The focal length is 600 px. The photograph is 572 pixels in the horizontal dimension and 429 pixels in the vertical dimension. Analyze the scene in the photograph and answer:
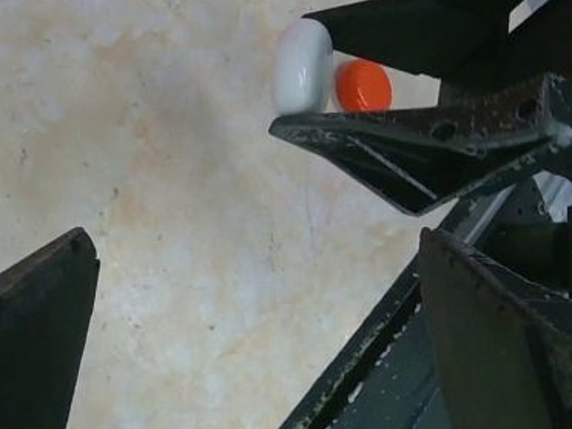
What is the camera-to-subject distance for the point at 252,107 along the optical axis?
401 mm

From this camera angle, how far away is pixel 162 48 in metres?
0.357

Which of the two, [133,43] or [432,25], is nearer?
[432,25]

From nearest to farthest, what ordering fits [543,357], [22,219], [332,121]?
1. [543,357]
2. [332,121]
3. [22,219]

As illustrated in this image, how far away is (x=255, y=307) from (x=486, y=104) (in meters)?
0.224

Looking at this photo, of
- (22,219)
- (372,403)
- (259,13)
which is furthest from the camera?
(372,403)

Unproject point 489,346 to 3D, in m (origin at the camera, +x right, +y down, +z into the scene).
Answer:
(0.035, 0.022, 0.106)

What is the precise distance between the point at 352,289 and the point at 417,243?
8.8 centimetres

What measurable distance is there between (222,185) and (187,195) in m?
0.028

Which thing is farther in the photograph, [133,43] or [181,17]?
[181,17]

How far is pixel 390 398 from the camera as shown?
0.470 meters

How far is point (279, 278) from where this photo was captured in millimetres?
407

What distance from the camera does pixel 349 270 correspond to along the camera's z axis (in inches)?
17.86

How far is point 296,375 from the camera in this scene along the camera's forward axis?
41.3 centimetres

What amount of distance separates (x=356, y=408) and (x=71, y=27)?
0.320 meters

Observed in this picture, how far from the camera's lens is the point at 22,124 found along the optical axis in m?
0.299

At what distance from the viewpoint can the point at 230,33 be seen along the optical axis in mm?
393

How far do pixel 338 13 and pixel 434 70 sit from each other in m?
0.059

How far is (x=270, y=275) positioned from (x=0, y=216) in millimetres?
176

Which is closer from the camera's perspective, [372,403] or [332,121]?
[332,121]

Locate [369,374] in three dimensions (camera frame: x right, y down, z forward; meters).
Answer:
(0.061, 0.117, 0.458)

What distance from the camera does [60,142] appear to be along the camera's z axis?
31.2 centimetres

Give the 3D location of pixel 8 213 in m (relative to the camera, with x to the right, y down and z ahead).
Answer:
(-0.138, 0.000, 0.292)
